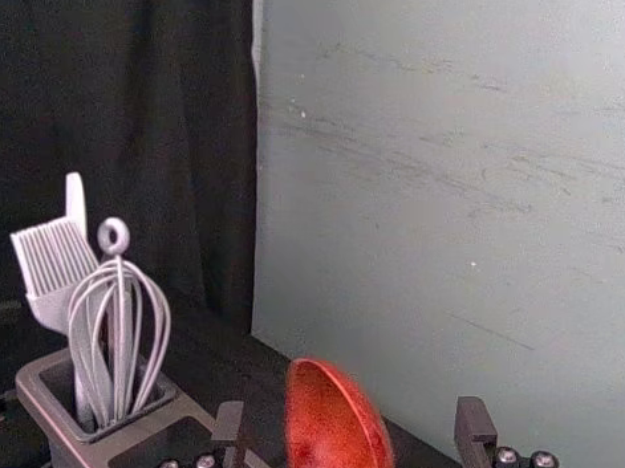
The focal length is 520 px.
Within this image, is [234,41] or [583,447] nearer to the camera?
[583,447]

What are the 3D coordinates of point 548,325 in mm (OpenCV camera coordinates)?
(308, 120, 679)

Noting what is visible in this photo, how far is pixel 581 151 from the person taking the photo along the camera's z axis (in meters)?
0.595

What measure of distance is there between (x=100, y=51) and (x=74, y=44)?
0.112 feet

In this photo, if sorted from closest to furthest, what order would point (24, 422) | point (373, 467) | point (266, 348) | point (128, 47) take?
point (373, 467)
point (24, 422)
point (266, 348)
point (128, 47)

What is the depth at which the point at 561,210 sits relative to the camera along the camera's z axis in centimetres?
62.8

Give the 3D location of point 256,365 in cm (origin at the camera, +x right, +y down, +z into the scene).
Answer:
(-5.7, 13.5, 53.8)

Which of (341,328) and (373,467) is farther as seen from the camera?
(341,328)

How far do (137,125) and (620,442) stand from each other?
815 mm

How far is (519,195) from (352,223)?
0.269m

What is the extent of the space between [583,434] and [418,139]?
0.452 metres

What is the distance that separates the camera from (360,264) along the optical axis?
0.849 meters

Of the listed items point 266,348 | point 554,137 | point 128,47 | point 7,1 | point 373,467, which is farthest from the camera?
point 128,47

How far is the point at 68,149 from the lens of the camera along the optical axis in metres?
0.788

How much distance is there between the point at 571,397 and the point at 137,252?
0.714 meters

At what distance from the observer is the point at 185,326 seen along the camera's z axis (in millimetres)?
590

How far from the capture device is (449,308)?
76.8cm

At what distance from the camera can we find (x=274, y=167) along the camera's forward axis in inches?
35.74

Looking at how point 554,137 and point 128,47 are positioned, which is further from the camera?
point 128,47

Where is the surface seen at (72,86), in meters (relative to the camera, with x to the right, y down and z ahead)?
(-0.347, -0.213, 0.748)

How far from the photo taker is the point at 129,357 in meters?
0.248

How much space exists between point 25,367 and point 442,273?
0.588 metres

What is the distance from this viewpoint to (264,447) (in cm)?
45.0
